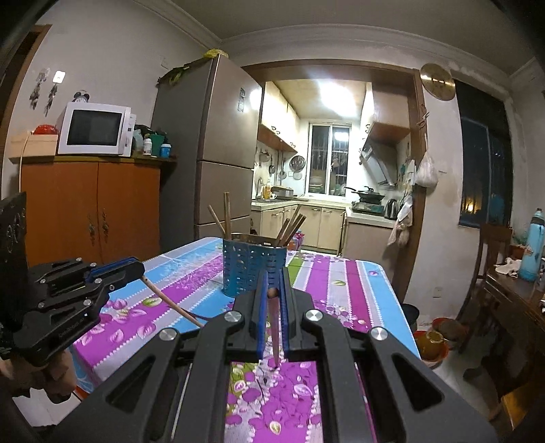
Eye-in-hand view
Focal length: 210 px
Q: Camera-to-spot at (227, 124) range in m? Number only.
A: 1.13
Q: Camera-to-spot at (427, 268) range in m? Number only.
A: 1.28
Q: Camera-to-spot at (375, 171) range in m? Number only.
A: 2.49
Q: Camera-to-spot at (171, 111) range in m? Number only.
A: 1.11
